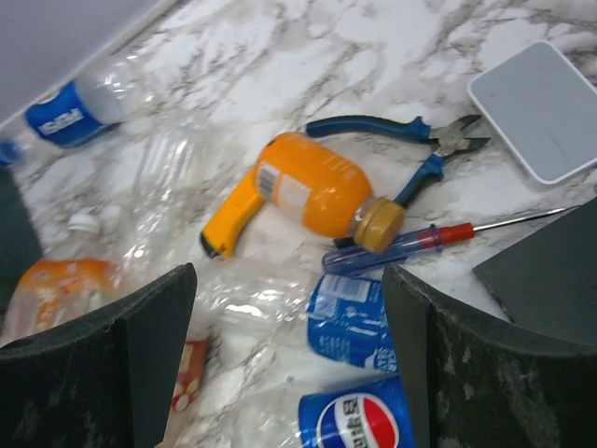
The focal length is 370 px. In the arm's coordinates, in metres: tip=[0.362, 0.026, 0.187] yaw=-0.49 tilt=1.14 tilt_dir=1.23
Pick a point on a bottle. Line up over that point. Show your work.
Bottle: at (315, 186)
Going straight down, the gripper lands at: (347, 292)
Error right in the picture ≈ -0.017 m
Error up in the picture ≈ 0.076 m
Picture right, in the arm's axes = (cos(yaw), sin(yaw)) = (cos(-0.49), sin(-0.49)) = (0.882, -0.471)
Picture up, in the arm's axes = (-sin(yaw), cos(yaw)) = (0.471, 0.882)
Move = error right × picture right + error up × picture up = -0.017 × (0.882, -0.471) + 0.076 × (0.471, 0.882) = (0.021, 0.075) m
Goal = tip + move = (0.362, 0.026) + (0.021, 0.075) = (0.383, 0.101) m
Length of the move = √(0.021² + 0.075²) = 0.078 m
Lined up to begin with (within 0.02 m)? 0.078 ≥ 0.02, so no
